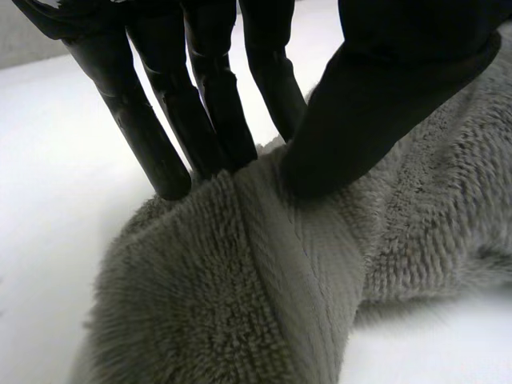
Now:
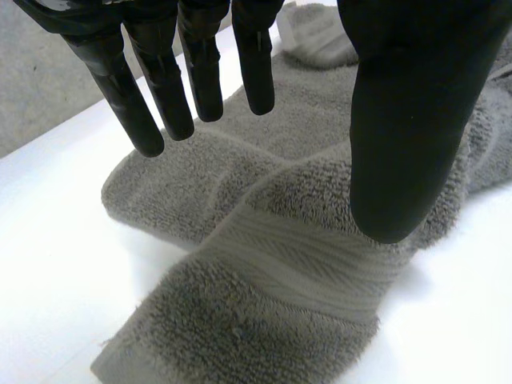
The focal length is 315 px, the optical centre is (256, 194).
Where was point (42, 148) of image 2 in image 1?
[11, 78]
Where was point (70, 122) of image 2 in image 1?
[52, 61]
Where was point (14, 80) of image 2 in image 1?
out of view
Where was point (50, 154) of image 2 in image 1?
[15, 85]
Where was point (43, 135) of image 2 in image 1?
[20, 66]
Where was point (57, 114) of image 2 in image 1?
[42, 49]
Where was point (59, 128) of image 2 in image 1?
[39, 64]
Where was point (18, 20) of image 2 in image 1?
out of view
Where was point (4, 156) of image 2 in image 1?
out of view
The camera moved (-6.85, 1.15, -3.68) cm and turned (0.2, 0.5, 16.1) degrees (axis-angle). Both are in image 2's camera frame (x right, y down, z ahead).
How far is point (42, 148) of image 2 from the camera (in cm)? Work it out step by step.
Match in image 1: (11, 78)
Lens distortion: small
Without the rotation = (11, 78) rotated by (-0.2, -0.5, -16.1) degrees = (-16, 152)
Shift in x = -16 − 42 = -58 px
Pixels from centre = -16 − 256 = -272 px
Depth = (focal length × move right − pixels from centre × move ahead) ÷ shift = (315 × (-6.85) − (-272) × (-3.68)) ÷ (-58) = (-2157.75 − 1000.96) ÷ (-58) = -3158.71 ÷ (-58) = 54.5 cm
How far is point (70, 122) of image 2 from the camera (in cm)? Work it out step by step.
Match in image 1: (52, 61)
Lens distortion: small
Without the rotation = (52, 61) rotated by (-0.2, -0.5, -16.1) degrees = (19, 124)
Shift in x = 19 − 70 = -51 px
Pixels from centre = 19 − 256 = -237 px
Depth = (focal length × move right − pixels from centre × move ahead) ÷ shift = (315 × (-6.85) − (-237) × (-3.68)) ÷ (-51) = (-2157.75 − 872.16) ÷ (-51) = -3029.91 ÷ (-51) = 59.4 cm
